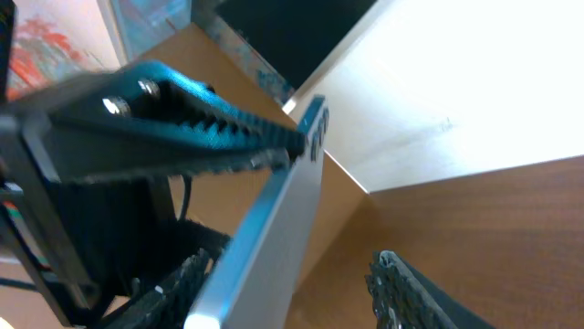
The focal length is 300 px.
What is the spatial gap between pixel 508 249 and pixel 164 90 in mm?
494

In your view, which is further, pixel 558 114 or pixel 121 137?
pixel 558 114

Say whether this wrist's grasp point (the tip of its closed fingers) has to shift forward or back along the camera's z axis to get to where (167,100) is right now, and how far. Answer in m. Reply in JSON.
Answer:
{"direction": "forward", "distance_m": 0.024}

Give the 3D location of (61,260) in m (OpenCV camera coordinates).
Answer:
(-0.081, 0.034, 0.104)

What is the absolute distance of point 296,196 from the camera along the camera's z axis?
0.116 m

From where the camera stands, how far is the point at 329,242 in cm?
86.0

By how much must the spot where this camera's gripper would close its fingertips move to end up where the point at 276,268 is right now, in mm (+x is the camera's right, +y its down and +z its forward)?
(-4, 0, 3)

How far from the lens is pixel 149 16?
5.829ft

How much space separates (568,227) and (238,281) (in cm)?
48.9

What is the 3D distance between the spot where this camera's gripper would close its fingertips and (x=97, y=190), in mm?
76

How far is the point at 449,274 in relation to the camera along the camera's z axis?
0.461m

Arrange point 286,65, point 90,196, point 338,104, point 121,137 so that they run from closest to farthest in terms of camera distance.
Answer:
point 121,137 < point 90,196 < point 338,104 < point 286,65

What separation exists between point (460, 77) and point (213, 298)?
550 mm

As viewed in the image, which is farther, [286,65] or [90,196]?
[286,65]

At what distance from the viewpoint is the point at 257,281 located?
7.9 centimetres

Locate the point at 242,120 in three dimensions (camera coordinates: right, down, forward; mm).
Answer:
(-17, -16, 109)

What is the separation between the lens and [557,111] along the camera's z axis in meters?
0.428

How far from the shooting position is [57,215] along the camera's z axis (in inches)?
3.62

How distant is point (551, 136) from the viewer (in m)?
0.457

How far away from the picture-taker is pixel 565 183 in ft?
1.421

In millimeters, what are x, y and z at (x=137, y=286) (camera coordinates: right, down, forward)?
(-73, 59, 141)

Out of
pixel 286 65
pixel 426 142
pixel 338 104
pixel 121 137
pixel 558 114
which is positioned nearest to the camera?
pixel 121 137

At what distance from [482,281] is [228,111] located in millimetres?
458

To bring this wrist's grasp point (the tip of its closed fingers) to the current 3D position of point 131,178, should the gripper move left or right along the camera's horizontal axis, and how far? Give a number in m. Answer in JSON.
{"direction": "left", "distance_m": 0.048}

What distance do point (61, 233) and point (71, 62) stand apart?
2390 mm

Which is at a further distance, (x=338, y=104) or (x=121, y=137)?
(x=338, y=104)

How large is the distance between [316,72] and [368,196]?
1.351 ft
